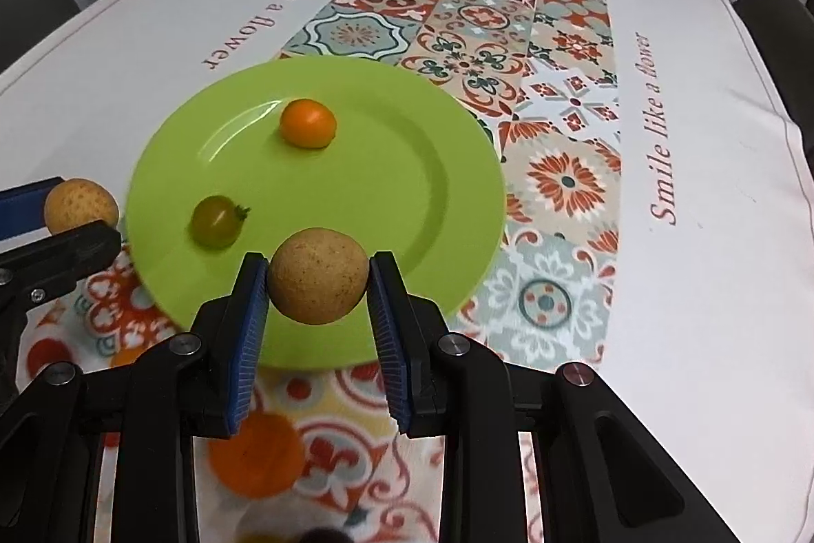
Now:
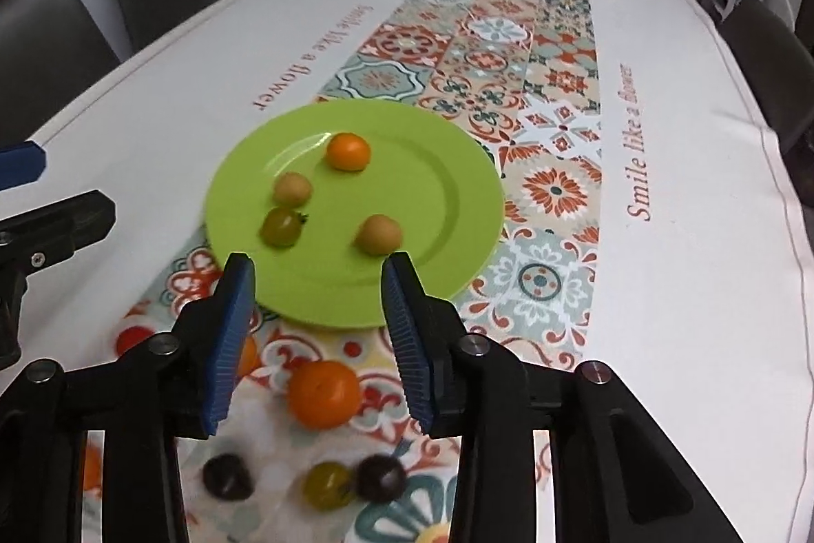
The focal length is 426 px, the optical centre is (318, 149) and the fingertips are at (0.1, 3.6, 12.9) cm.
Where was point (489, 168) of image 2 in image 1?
[486, 149]
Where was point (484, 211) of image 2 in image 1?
[480, 206]
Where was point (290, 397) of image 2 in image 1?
[211, 458]
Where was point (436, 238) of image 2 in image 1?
[415, 240]
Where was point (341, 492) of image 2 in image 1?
out of view
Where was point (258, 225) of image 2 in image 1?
[186, 218]
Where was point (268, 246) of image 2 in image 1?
[197, 246]
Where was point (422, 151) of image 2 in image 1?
[403, 124]
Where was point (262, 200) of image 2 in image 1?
[195, 186]
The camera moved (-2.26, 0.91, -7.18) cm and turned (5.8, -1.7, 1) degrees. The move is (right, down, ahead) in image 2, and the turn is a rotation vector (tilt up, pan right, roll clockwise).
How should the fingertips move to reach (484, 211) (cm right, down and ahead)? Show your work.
In image 1: (480, 206)
Lens distortion: small
Corrected for the turn = (480, 206) rotated by (-5.8, 1.7, -1) degrees = (499, 249)
Shift in y = 249 − 211 = 38 px
Pixels from centre = 249 − 149 = 100 px
Depth = (focal length × move down − pixels from centre × move ahead) / shift = (426 × 0.91 − 100 × (-7.18)) / 38 = (387.66 − (-718)) / 38 = 1105.66 / 38 = 29.1 cm
Right of the camera ≈ 12.1 cm
Down from the camera ≈ 4.5 cm
Offset = (right, down, depth) − fingertips = (12.1, 4.5, 29.1) − (0.1, 3.6, 12.9) = (12.0, 0.9, 16.2) cm
Between the fingers? no
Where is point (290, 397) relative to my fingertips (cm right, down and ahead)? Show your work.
In image 1: (211, 458)
Lens distortion: too large to triangulate
Depth by eye ≈ 19.5 cm
Right of the camera ≈ -1.5 cm
Down from the camera ≈ 12.9 cm
Offset = (right, down, depth) − fingertips = (-1.5, 12.9, 19.5) − (0.1, 3.6, 12.9) = (-1.6, 9.3, 6.6) cm
Between the fingers? no
